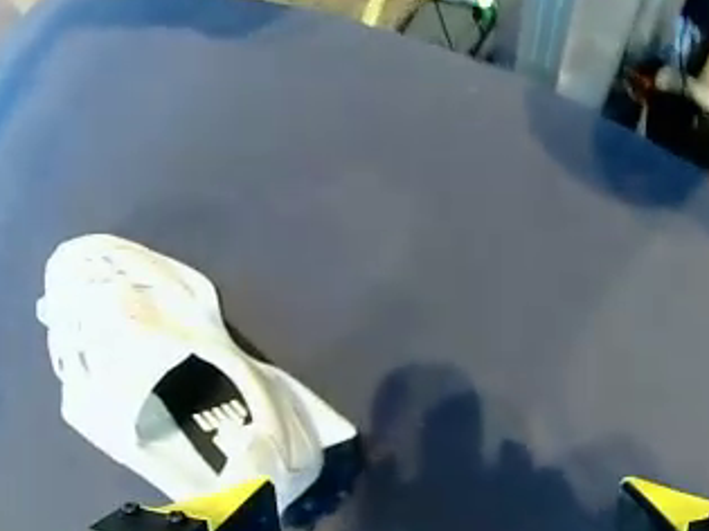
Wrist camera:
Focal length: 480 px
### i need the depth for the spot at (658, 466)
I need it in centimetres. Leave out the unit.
24.3

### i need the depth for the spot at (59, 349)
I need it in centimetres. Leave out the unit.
26.7

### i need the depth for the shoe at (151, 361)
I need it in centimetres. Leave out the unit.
23.4

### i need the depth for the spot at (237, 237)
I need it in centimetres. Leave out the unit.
36.6

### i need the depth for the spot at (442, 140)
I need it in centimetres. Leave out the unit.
36.0

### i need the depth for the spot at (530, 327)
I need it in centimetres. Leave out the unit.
29.5

